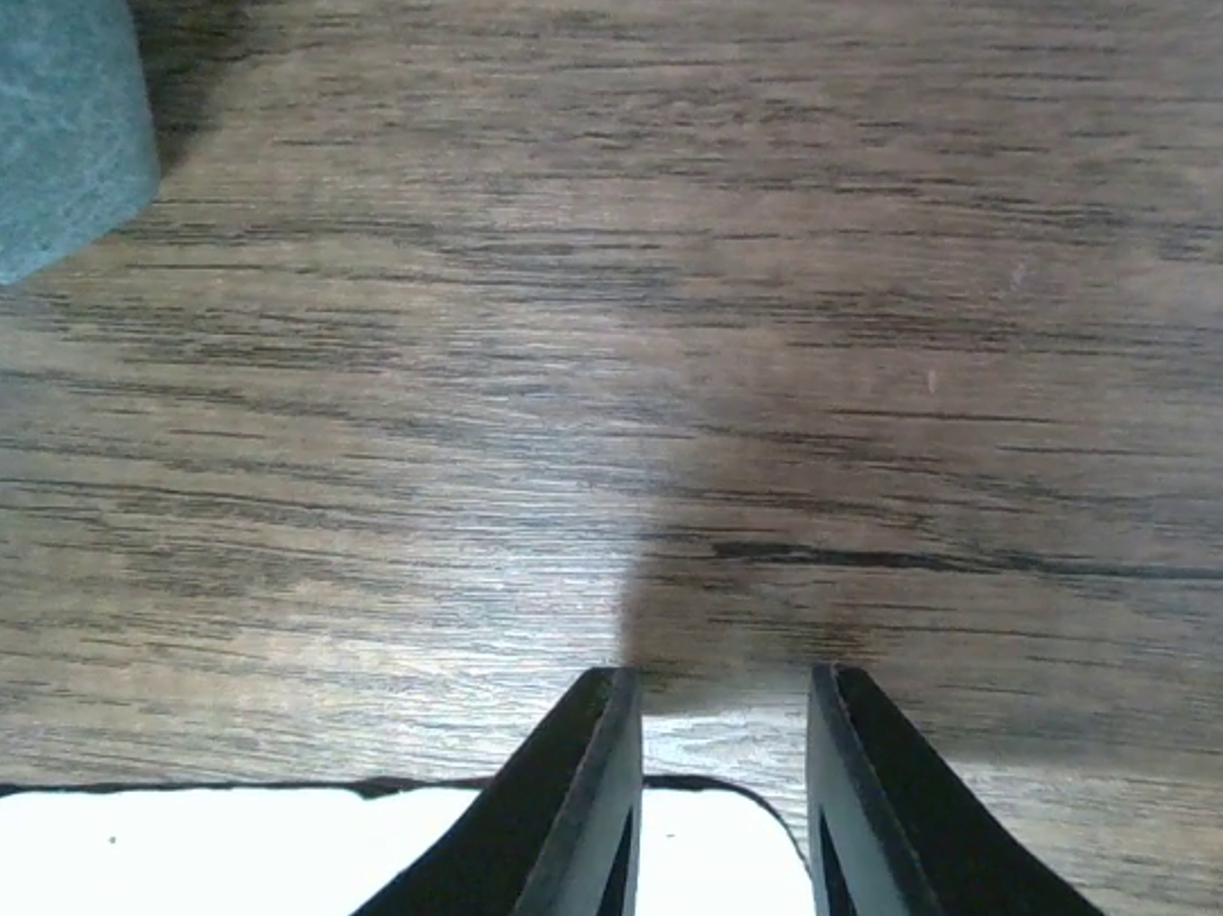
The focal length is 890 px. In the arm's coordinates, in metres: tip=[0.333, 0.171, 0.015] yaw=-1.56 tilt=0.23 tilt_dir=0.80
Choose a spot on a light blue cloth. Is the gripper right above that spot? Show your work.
Light blue cloth: at (71, 136)
Going straight down, the gripper lands at: (727, 702)
Gap right in the image: about -0.045 m
Gap up in the image: about 0.060 m
Image right, in the arm's axes = (cos(yaw), sin(yaw)) = (cos(-1.56), sin(-1.56)) = (0.011, -1.000)
Image up, in the arm's axes = (-sin(yaw), cos(yaw)) = (1.000, 0.011)
Move = gap right * image right + gap up * image up = -0.045 * (0.011, -1.000) + 0.060 * (1.000, 0.011) = (0.060, 0.046) m
Goal = tip + move = (0.333, 0.171) + (0.060, 0.046) = (0.393, 0.217) m
Length of the move = sqrt(0.060^2 + 0.046^2) = 0.076 m
Lined up (within 0.02 m)? 0.076 >= 0.02, so no
